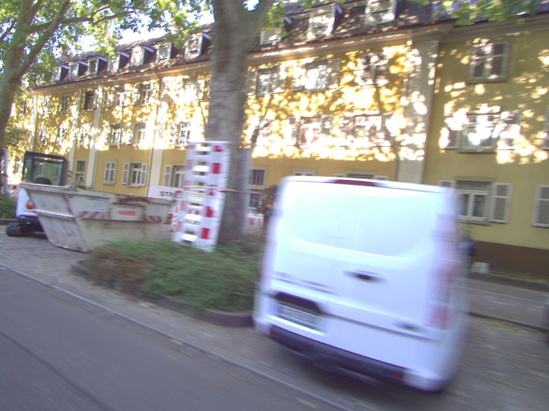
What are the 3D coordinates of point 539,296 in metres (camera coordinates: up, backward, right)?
(-2.47, -9.80, 7.39)

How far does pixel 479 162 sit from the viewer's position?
589 inches

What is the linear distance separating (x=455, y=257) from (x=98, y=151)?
1154 inches

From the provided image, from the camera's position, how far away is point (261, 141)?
64.9 ft

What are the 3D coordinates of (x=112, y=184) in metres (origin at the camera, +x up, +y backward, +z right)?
(1.57, -25.88, -12.70)

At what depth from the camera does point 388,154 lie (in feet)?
53.3

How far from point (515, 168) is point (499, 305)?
29.3 ft

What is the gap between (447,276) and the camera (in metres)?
2.83

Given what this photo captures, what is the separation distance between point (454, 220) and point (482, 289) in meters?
8.24

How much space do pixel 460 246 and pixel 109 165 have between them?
2769 cm

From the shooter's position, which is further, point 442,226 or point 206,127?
point 206,127

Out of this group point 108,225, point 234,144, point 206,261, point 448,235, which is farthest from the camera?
point 108,225

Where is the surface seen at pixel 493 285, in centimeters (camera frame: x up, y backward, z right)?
(-239, -1081, 678)

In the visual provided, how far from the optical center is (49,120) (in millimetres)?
31047

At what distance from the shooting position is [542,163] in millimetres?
13905

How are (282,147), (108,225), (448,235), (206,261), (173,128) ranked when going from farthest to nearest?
(173,128) → (282,147) → (108,225) → (206,261) → (448,235)

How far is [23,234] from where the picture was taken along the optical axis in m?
9.46

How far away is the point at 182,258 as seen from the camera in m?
5.35

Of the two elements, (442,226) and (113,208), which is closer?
(442,226)

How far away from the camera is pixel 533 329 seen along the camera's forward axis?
6.29 meters

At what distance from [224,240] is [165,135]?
19.0m

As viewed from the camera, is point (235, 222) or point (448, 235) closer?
point (448, 235)

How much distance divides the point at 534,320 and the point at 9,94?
55.3 ft
